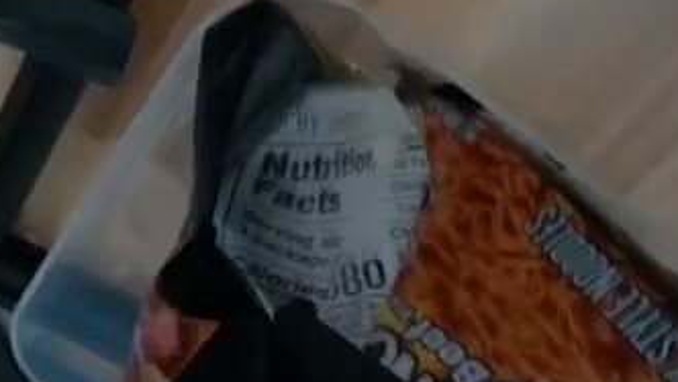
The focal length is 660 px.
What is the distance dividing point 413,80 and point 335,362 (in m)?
0.156

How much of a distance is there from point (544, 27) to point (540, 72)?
0.014m

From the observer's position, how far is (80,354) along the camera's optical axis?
25.2 centimetres

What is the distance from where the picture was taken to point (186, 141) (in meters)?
0.229

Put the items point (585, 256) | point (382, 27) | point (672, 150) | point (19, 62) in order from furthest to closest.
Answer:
point (672, 150)
point (382, 27)
point (19, 62)
point (585, 256)

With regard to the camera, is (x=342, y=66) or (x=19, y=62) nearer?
(x=19, y=62)

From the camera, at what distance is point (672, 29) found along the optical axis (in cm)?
22.3

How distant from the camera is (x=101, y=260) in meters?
0.252

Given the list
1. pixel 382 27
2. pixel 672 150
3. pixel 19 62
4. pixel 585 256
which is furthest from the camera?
pixel 672 150

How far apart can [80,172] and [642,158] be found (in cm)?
19.5

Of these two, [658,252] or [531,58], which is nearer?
[531,58]

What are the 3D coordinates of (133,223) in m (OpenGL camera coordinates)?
(-0.078, -0.012, -0.244)

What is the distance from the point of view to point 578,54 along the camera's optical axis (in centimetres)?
22.5

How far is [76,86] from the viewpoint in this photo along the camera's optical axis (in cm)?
20.0

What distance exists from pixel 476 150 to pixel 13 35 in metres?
0.126

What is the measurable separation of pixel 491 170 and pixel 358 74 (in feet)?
0.218

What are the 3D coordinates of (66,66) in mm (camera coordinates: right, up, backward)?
(-78, 36, -182)

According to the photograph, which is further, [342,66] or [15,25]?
[342,66]

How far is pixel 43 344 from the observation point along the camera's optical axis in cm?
24.7

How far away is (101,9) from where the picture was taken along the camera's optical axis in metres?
0.183

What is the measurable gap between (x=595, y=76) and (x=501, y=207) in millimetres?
81

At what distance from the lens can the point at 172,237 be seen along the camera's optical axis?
0.813 ft

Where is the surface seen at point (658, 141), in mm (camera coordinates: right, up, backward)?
(104, 16, -241)
